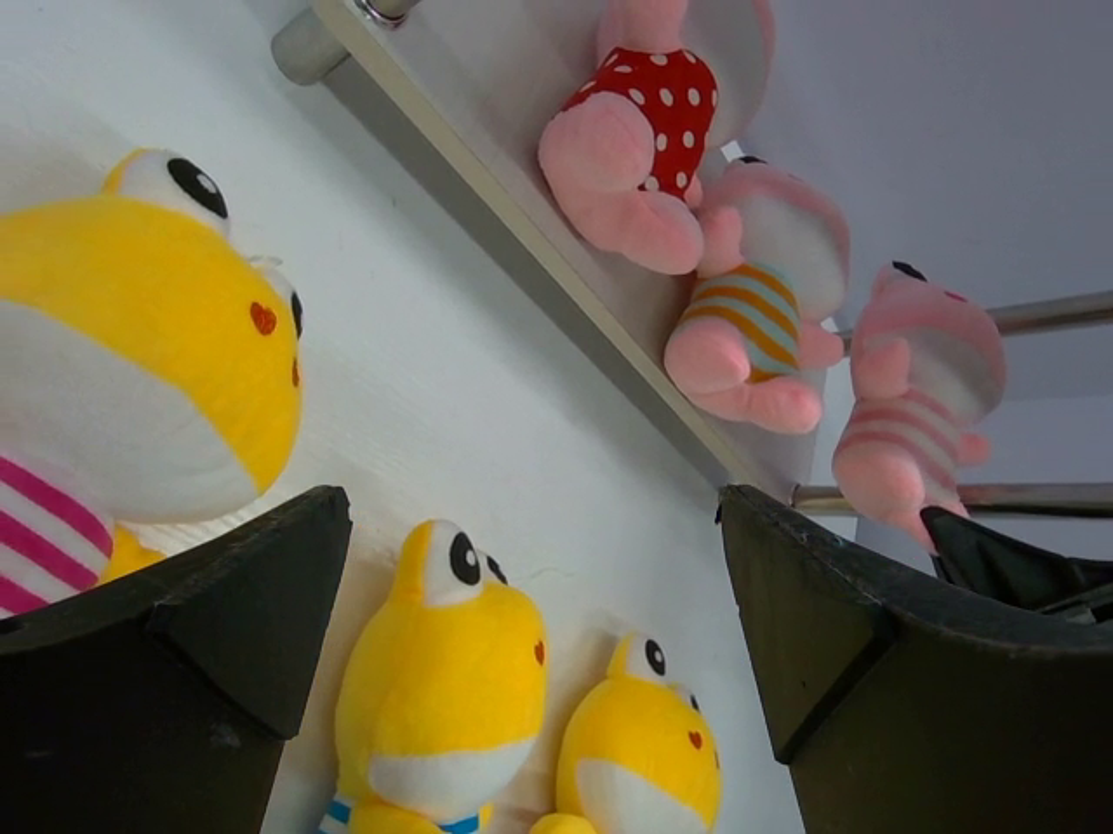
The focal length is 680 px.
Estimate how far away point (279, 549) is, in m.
0.115
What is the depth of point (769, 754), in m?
0.632
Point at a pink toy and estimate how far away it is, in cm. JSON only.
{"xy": [926, 348], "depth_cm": 43.0}
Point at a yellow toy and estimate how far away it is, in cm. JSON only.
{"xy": [442, 694], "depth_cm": 25.8}
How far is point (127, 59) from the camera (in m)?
0.257
